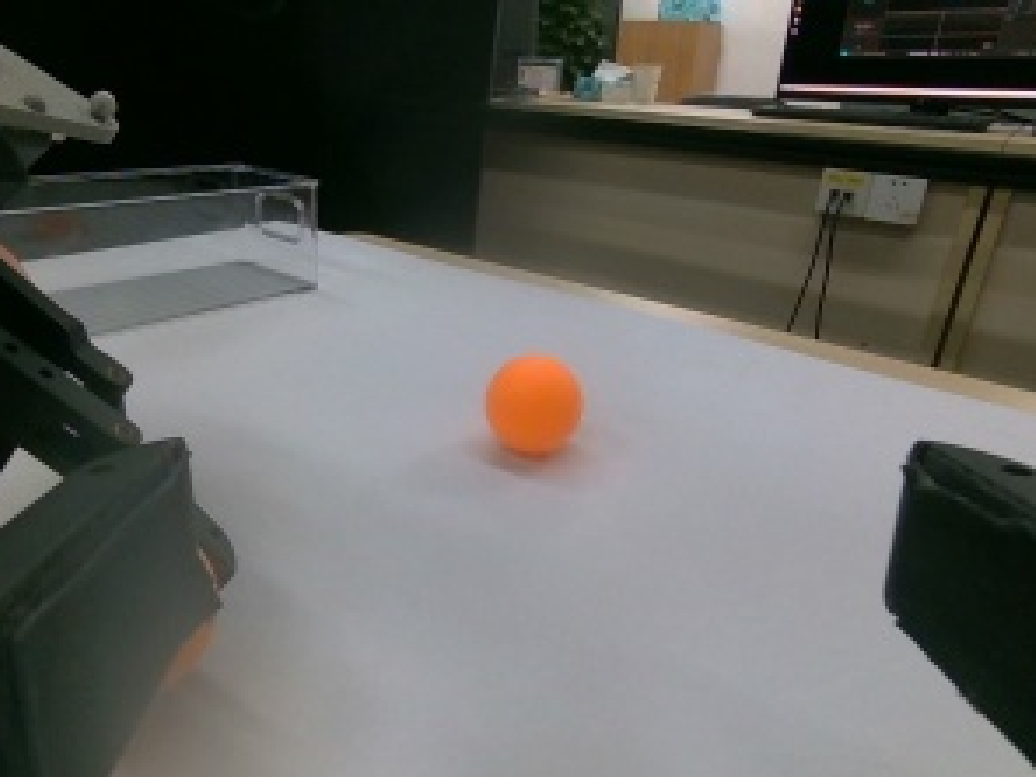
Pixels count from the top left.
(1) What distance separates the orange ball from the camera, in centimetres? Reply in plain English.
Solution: The distance between the lens and the orange ball is 29.6 centimetres.
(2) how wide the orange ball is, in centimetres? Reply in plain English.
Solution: The orange ball measures 3.9 centimetres across.
